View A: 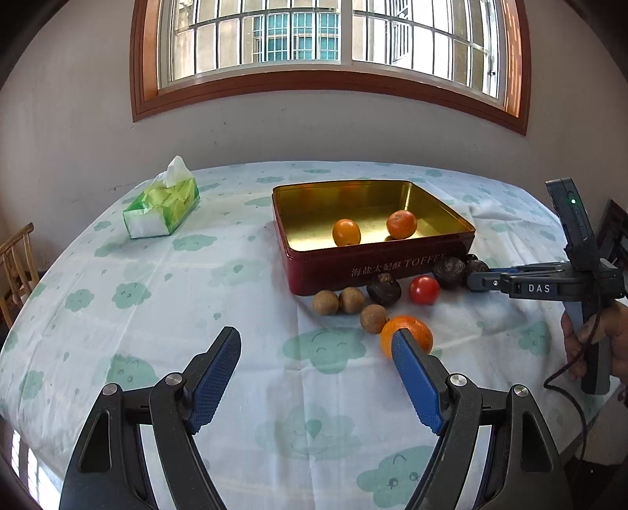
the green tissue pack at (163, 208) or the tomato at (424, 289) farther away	The green tissue pack.
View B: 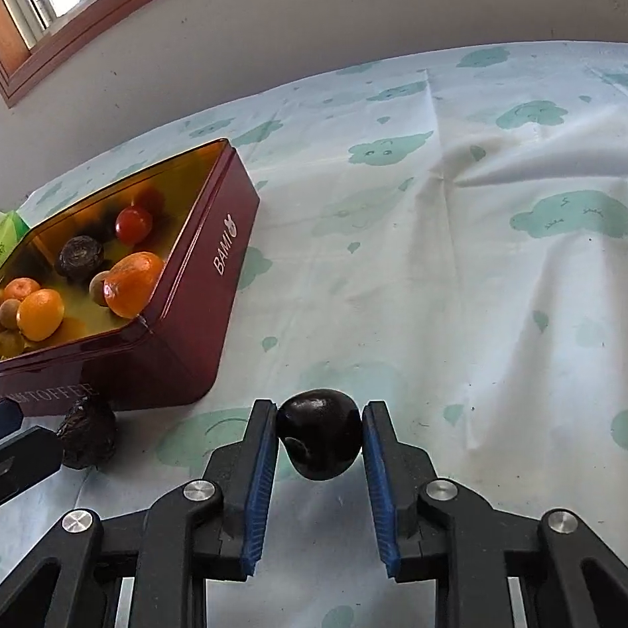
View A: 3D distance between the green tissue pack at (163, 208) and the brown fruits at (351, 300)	12.1 inches.
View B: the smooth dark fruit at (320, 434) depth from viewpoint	4.3 inches.
